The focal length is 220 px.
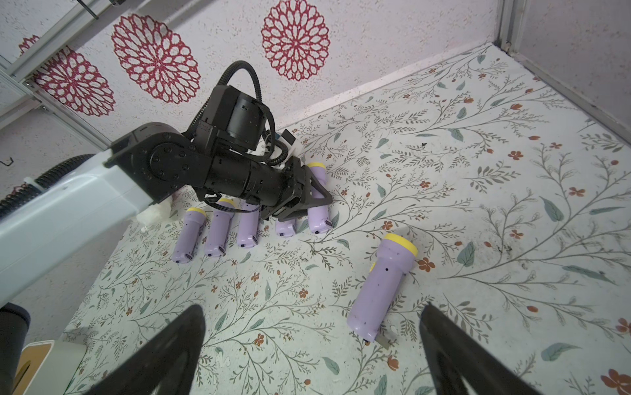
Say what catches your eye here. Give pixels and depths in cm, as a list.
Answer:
- lone lavender flashlight (382, 290): 26.4 cm

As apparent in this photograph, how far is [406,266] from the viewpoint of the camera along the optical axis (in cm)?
27.2

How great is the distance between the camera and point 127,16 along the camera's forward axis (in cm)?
51.6

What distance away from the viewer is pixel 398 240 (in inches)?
11.00

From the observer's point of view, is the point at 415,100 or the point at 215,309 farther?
the point at 415,100

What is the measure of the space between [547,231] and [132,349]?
68.2 cm

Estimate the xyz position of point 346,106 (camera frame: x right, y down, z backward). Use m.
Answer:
(0.092, -0.220, -0.595)

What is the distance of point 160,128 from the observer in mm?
224

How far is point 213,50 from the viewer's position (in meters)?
0.566

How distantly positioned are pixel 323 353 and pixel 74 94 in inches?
36.60

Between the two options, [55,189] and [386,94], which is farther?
[386,94]

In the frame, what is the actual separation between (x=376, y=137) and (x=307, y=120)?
238 millimetres

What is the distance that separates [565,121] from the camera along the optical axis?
322 mm

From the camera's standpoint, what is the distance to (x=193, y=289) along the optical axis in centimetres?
44.3

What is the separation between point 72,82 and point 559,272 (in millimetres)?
1090

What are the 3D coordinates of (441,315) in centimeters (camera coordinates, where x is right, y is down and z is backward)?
(5.0, 4.4, -8.5)

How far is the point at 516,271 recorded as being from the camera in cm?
24.9

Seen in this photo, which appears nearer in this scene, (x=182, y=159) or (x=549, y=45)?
(x=182, y=159)
